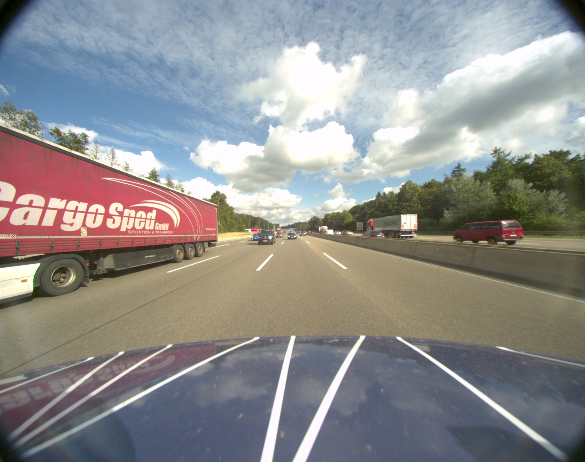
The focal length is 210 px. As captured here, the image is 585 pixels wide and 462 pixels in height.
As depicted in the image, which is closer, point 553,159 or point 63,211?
point 63,211

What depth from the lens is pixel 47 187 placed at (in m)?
5.21

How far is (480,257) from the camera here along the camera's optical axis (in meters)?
7.16

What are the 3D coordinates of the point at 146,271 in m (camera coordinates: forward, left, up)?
(9.65, 6.92, -1.78)

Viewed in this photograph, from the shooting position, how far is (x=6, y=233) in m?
4.46

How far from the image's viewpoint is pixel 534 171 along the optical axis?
39.8 metres

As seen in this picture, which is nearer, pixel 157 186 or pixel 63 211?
pixel 63 211

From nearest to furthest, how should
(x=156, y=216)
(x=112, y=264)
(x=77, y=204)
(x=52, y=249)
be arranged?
(x=52, y=249) → (x=77, y=204) → (x=112, y=264) → (x=156, y=216)

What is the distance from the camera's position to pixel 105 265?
723cm

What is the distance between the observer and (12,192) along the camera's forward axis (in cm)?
456

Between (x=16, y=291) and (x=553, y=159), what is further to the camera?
(x=553, y=159)

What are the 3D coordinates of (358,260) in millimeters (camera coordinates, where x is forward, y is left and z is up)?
(11071, -3510, -1448)

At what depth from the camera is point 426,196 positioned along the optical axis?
61.7 m

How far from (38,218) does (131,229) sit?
2930mm

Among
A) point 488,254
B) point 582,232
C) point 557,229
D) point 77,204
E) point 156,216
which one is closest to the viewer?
point 77,204

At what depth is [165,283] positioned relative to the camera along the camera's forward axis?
706cm

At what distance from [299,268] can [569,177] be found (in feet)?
187

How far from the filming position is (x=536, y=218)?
102ft

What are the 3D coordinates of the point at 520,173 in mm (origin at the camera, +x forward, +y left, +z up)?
(44849, -49579, 13064)

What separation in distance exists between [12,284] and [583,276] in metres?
12.7

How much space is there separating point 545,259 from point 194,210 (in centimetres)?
1517

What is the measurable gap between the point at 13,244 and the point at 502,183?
222ft

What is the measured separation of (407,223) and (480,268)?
2579 cm
